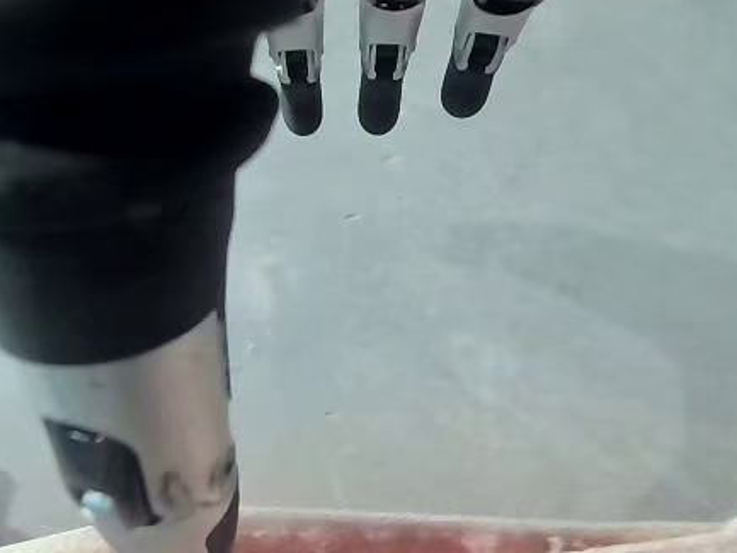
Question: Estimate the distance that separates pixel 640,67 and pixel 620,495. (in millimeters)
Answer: 208 millimeters

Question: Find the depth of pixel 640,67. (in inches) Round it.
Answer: 11 inches

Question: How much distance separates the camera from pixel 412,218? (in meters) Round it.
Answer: 0.25 meters

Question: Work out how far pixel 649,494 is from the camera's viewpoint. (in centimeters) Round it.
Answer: 22 centimeters

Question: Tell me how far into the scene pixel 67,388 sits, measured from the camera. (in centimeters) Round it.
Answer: 6 centimeters

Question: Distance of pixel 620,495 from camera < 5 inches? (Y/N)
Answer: N

